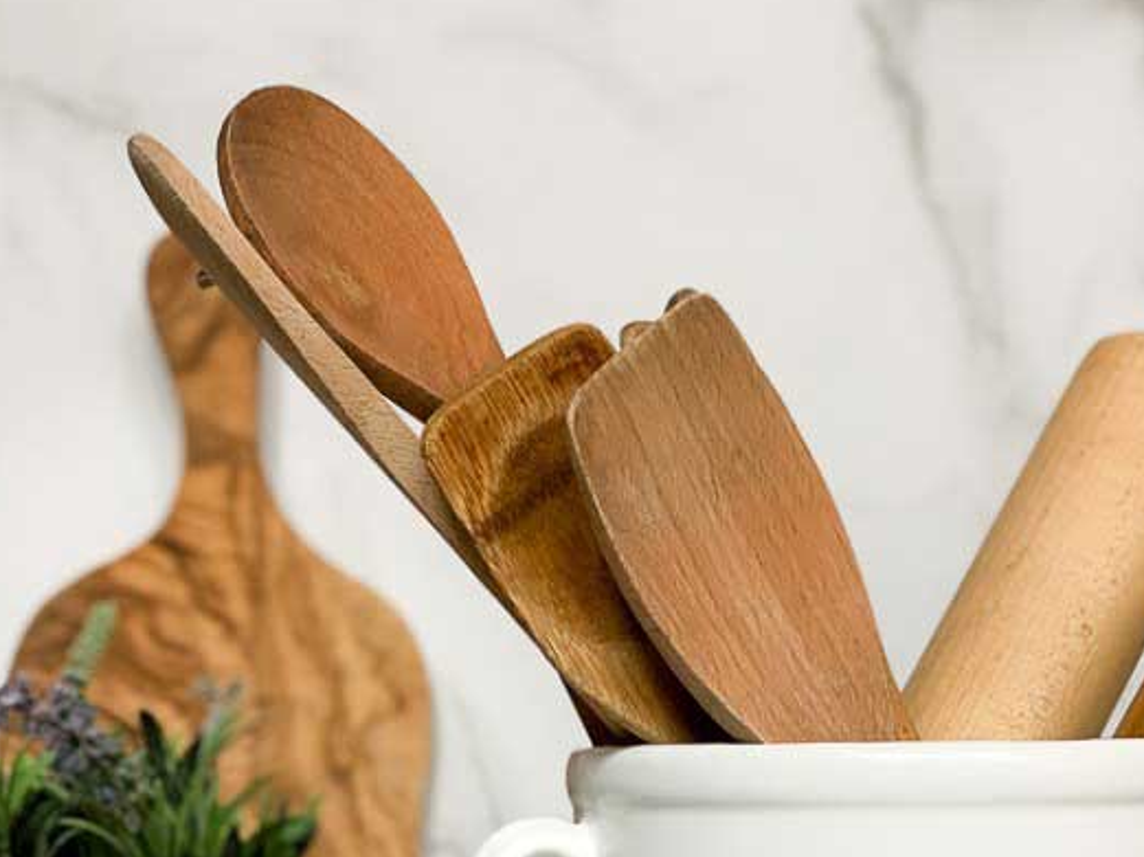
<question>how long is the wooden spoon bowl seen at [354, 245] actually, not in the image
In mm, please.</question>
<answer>about 103 mm</answer>
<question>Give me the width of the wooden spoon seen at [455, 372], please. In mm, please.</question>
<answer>about 56 mm</answer>
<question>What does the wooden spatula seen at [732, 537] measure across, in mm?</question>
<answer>about 59 mm</answer>
